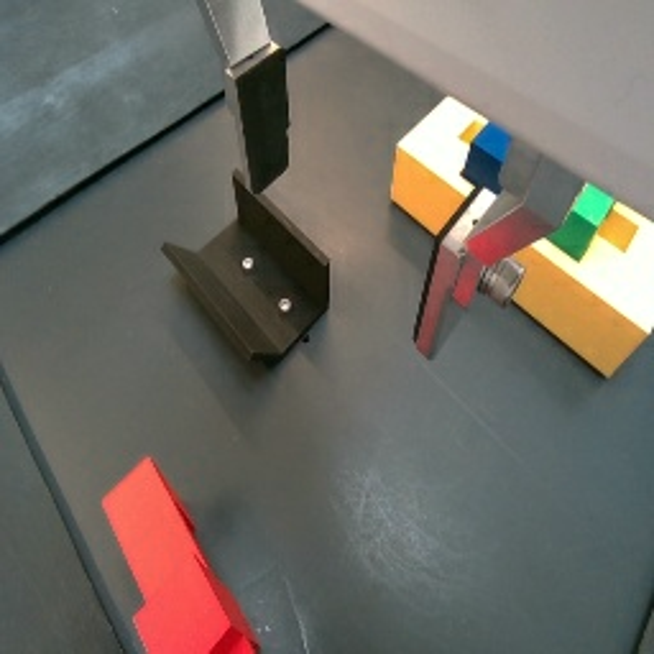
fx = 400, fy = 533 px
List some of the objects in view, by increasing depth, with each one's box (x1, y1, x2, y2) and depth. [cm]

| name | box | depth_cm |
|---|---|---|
| red block | [135, 557, 258, 654] | 16.8 |
| red block | [102, 457, 204, 600] | 21.4 |
| green block | [549, 184, 613, 261] | 29.8 |
| yellow wooden block | [513, 212, 654, 376] | 29.9 |
| blue block | [462, 123, 511, 194] | 33.0 |
| yellow wooden block | [598, 202, 641, 253] | 33.9 |
| black metal bracket | [164, 171, 330, 363] | 36.2 |
| yellow wooden block | [391, 97, 488, 235] | 36.4 |

